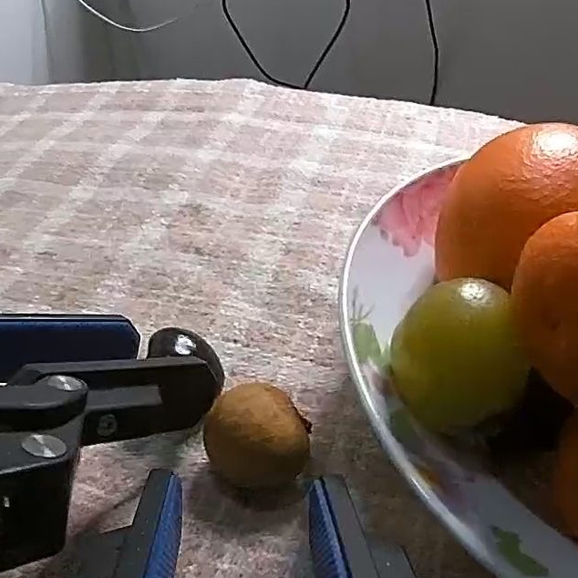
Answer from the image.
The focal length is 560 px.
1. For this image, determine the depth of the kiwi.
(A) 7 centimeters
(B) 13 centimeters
B
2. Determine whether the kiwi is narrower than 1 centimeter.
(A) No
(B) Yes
A
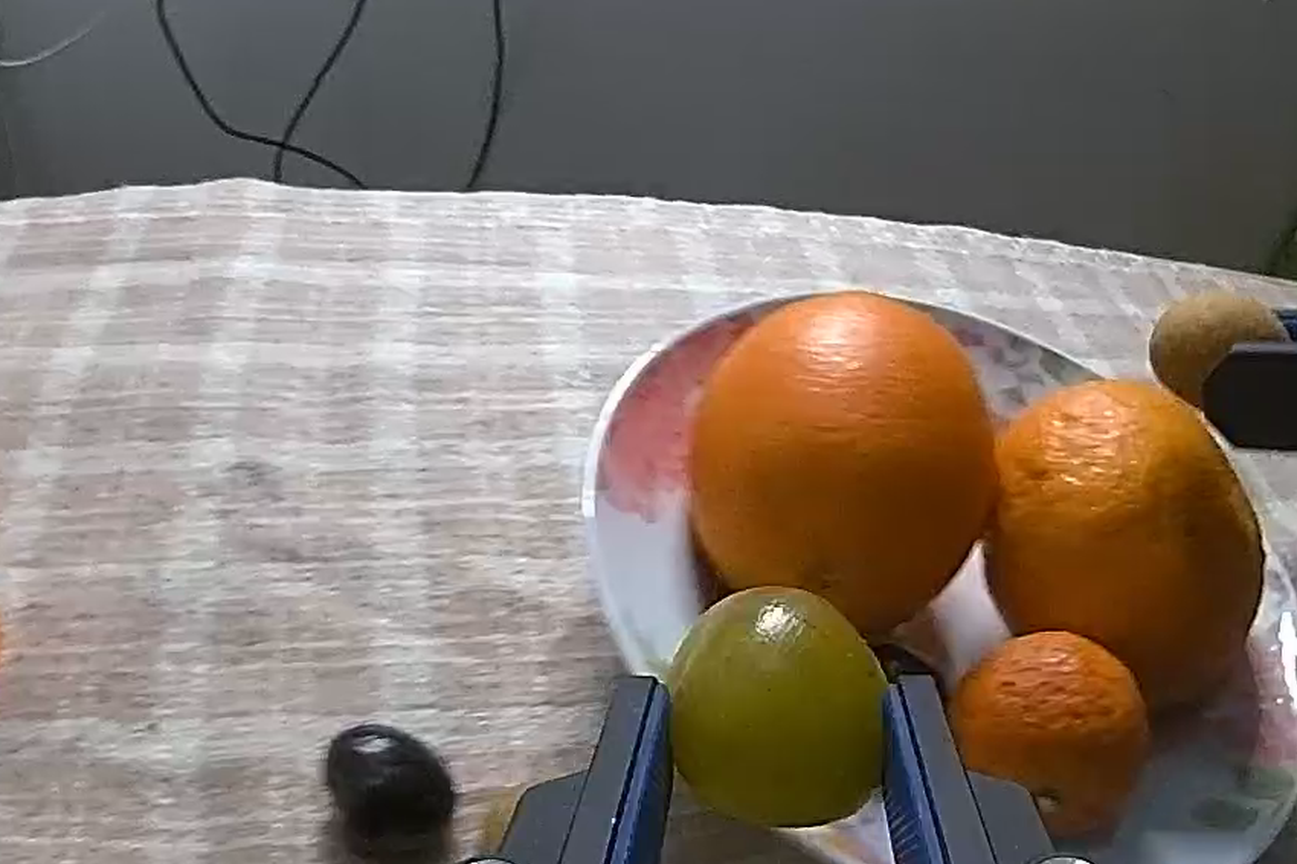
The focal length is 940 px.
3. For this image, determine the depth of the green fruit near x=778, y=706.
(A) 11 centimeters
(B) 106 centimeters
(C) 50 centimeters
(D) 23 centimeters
A
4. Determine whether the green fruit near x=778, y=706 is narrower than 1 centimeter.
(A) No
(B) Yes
A
